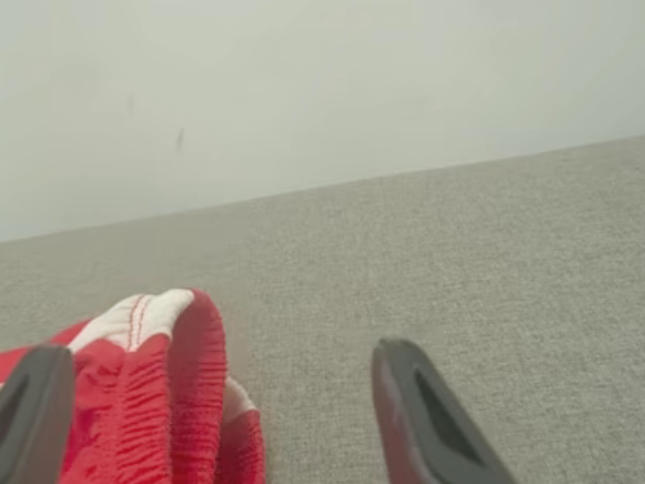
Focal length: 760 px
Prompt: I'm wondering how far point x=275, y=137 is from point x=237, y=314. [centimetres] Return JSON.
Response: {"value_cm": 31.6}

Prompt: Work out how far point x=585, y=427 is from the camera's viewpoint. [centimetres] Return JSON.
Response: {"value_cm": 23.1}

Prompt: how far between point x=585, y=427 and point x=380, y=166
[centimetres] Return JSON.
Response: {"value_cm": 41.1}

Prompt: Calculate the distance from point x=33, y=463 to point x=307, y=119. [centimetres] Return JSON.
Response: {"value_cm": 53.8}

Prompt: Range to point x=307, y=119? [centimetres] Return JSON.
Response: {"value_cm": 61.0}

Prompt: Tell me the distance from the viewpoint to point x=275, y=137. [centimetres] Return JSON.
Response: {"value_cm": 61.4}

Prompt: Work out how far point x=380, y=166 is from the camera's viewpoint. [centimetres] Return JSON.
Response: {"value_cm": 62.4}

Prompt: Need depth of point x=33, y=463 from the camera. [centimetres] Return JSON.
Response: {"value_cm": 8.6}

